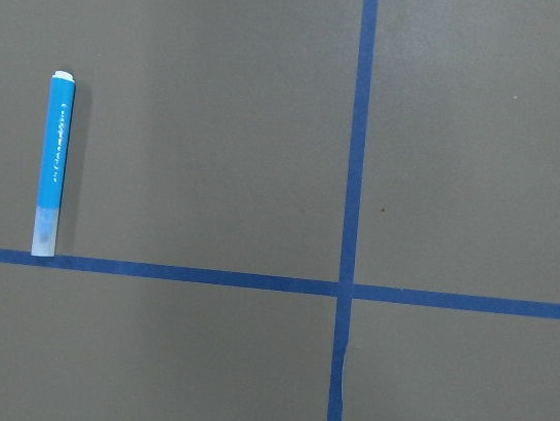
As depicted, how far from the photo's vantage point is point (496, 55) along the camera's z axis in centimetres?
32.2

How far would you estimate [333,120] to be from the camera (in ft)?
1.085

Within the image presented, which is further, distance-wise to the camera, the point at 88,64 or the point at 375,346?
the point at 88,64

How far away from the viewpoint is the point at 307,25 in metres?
0.335

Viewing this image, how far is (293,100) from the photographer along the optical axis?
1.095ft

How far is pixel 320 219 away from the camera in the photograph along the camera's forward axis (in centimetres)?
32.9

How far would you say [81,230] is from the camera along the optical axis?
1.131ft

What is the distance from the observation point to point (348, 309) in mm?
326

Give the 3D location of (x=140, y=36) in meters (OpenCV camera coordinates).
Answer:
(-0.102, -0.127, 0.346)

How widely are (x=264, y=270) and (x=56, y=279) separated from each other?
0.505ft

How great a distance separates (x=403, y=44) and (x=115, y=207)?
23.4 cm

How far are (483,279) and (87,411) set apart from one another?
11.57 inches

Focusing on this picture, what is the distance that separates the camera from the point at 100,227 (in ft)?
1.128

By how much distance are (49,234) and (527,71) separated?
0.351m

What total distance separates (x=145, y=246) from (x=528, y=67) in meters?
0.291

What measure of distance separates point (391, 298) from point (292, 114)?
0.473ft

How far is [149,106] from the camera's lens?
1.127 feet

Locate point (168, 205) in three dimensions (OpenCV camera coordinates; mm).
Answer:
(-80, -3, 340)

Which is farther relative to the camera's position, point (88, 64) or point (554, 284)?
point (88, 64)

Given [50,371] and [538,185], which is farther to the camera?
[50,371]

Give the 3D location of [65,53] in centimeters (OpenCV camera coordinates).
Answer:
(-16.0, -11.6, 35.1)
